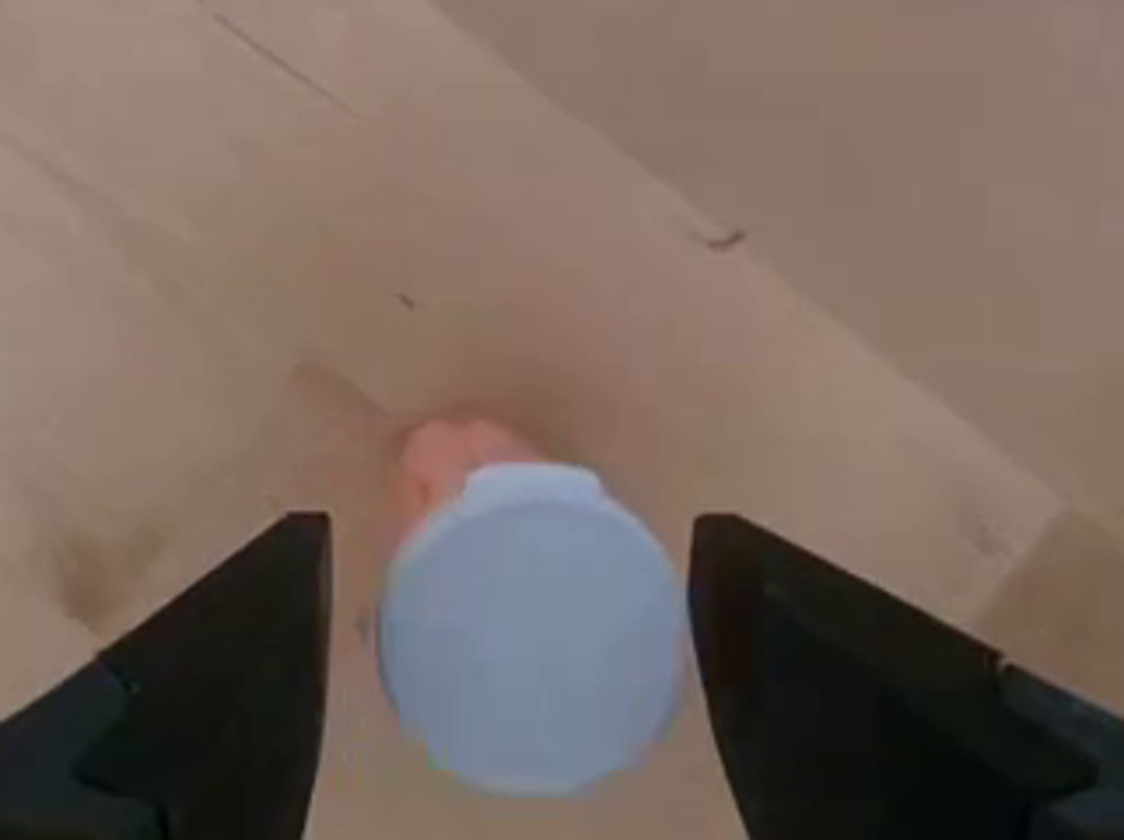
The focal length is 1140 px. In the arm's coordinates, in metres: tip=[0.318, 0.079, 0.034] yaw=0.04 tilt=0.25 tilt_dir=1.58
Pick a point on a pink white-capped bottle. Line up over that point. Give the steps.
Pink white-capped bottle: pixel (526, 624)
Where the gripper would land: (530, 558)
Gap right in the image ≈ -0.001 m
Gap up in the image ≈ -0.002 m
Image right, in the arm's axes = (cos(yaw), sin(yaw)) = (cos(0.04), sin(0.04)) = (0.999, 0.040)
Image up, in the arm's axes = (-sin(yaw), cos(yaw)) = (-0.040, 0.999)
Move = gap right × image right + gap up × image up = -0.001 × (0.999, 0.040) + (-0.002) × (-0.040, 0.999) = (-0.001, -0.002) m
New position = tip + move = (0.318, 0.079) + (-0.001, -0.002) = (0.317, 0.077) m
Length of the move = √((-0.001)² + (-0.002)²) = 0.002 m
Lined up before moving (within 0.02 m)? 0.002 < 0.02, so yes
